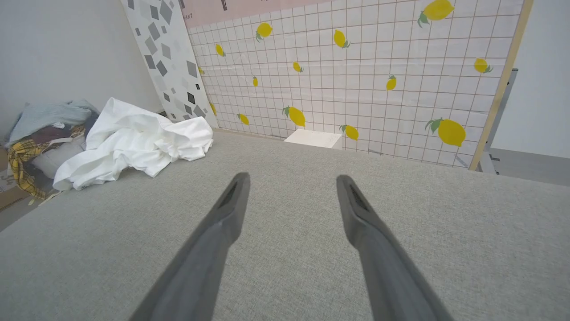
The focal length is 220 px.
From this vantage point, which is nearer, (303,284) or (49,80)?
(303,284)

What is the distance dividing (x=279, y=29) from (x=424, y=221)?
0.840 metres

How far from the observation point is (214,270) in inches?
2.62

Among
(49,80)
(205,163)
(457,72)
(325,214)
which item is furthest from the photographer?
(49,80)

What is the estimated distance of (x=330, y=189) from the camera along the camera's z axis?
30.1 cm

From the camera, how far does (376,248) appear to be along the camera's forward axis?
2.82 inches

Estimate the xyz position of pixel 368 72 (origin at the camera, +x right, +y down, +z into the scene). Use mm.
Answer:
(286, -298, 749)

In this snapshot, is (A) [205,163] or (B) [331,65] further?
(B) [331,65]

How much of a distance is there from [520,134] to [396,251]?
105.1 cm

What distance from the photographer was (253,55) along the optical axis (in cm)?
95.8

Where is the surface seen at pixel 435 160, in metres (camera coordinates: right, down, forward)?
(0.534, 0.004, 0.769)

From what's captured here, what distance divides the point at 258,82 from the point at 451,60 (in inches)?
28.65

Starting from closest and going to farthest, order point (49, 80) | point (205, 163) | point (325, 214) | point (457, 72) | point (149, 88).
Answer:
1. point (325, 214)
2. point (205, 163)
3. point (457, 72)
4. point (49, 80)
5. point (149, 88)

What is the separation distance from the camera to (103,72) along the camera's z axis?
1.517m

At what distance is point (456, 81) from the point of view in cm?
63.1

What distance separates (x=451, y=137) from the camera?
27.97 inches

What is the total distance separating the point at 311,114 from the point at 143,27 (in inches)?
44.38

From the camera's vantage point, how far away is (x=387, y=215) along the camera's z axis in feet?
0.820

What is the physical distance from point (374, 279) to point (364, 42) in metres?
0.801

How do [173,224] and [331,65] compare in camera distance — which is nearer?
[173,224]

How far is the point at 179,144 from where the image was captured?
1.358 ft

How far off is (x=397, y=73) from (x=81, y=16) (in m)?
1.859

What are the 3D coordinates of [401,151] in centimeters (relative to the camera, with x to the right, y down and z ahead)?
(44.3, -2.9, 82.5)
